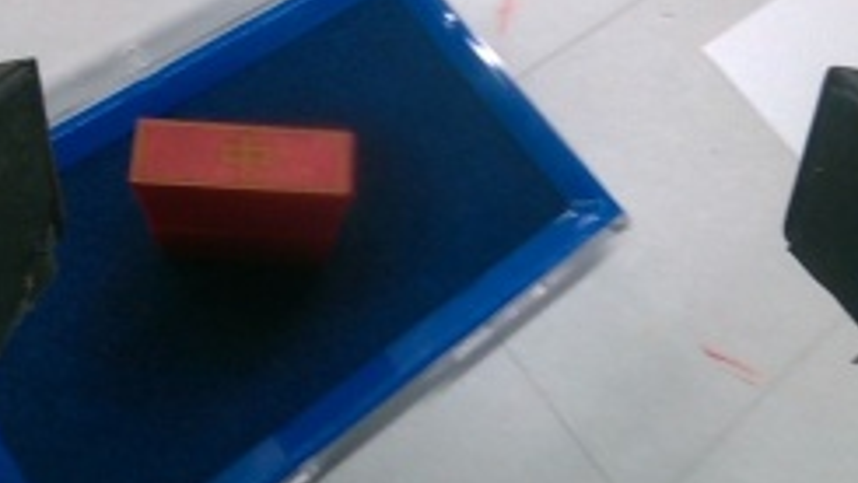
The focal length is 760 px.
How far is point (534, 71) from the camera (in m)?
0.192
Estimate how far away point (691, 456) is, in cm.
16.1
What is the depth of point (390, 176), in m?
0.161
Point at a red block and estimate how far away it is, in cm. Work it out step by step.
Position in the image: (243, 187)
Edge pixels: (129, 185), (350, 198)
Apparent size = √((350 - 129)² + (198 - 185)²) = 221 px
Actual size ≈ 3.4 cm
Depth = focal length · actual size / apparent size = 760 · 3.4 / 221 = 11.7 cm
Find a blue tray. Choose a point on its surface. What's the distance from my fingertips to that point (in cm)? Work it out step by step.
Where the fingertips would meet: at (405, 128), depth ≈ 10.8 cm
Blue tray: at (183, 379), depth ≈ 14.0 cm
Ahead = object depth - fingertip depth = 14.0 - 10.8 = 3.2 cm
Right of the fingertips ≈ -3.9 cm
Down from the fingertips ≈ 4.5 cm
Distance = √(ahead² + right² + down²) = √(3.2² + (-3.9)² + 4.5²) = 6.8 cm
